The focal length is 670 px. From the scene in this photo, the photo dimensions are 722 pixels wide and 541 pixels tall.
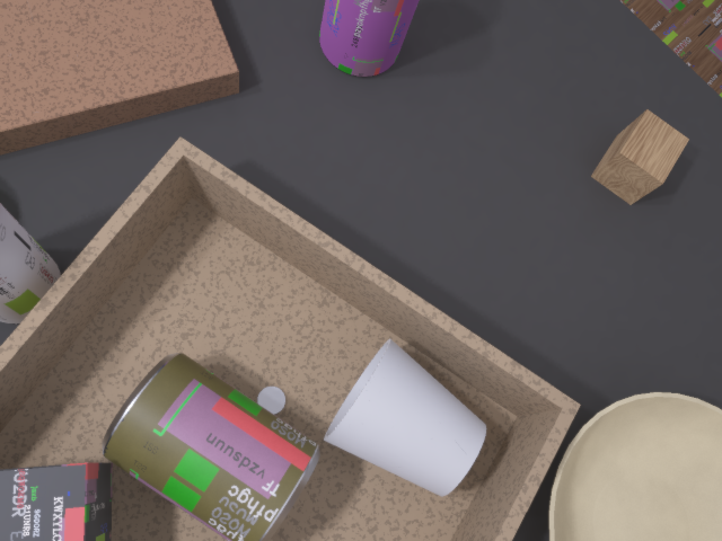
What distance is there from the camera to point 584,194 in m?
0.544

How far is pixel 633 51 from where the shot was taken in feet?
1.944

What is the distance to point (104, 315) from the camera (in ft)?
1.483

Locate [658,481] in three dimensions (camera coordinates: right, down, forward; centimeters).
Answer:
(21.5, 15.3, 48.4)

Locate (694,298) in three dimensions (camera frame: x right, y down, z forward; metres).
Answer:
(0.266, 0.022, 0.535)

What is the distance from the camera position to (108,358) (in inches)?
17.51

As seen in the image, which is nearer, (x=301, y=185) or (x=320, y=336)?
(x=320, y=336)

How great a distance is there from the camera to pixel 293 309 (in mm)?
475

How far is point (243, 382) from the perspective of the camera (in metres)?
0.455

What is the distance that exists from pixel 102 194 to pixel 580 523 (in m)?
0.408

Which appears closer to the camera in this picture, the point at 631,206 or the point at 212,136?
the point at 212,136

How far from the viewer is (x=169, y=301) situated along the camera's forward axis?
462 millimetres

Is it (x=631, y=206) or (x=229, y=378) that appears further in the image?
(x=631, y=206)

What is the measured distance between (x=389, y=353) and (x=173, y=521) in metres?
0.175

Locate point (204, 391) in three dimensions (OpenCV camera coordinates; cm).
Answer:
(-9.0, 7.0, 38.6)

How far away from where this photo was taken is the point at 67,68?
46.6 centimetres

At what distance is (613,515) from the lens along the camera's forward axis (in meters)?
0.472

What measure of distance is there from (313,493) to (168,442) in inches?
4.64

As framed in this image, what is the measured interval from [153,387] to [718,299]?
43.7cm

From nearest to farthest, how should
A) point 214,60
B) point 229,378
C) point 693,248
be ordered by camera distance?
point 229,378 → point 214,60 → point 693,248

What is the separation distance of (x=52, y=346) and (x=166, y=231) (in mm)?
110

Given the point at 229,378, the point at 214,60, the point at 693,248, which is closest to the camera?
the point at 229,378

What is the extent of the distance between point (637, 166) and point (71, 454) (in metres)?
0.447
